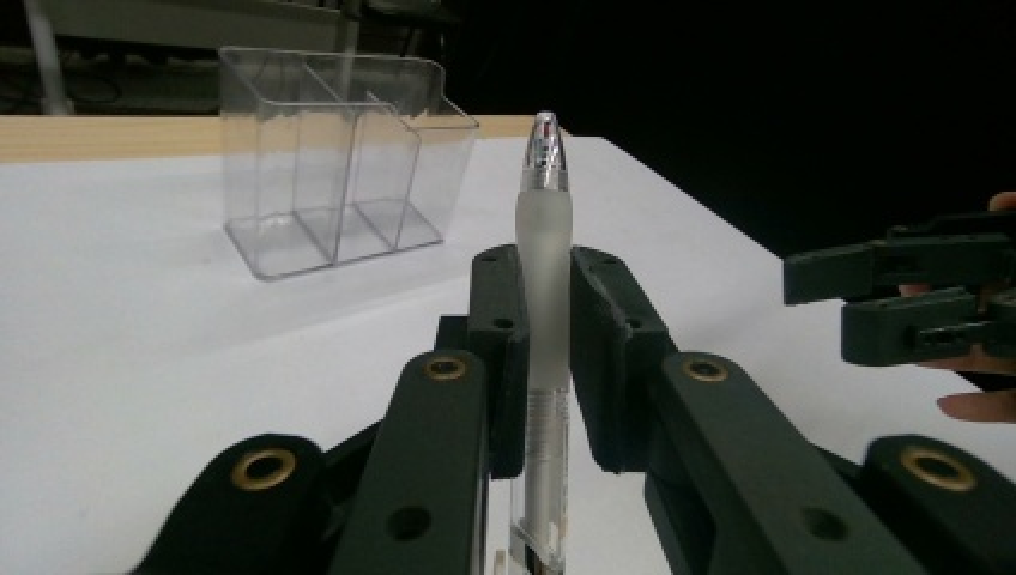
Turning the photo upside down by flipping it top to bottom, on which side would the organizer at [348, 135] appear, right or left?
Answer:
left
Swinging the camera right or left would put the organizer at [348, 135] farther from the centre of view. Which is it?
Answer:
right
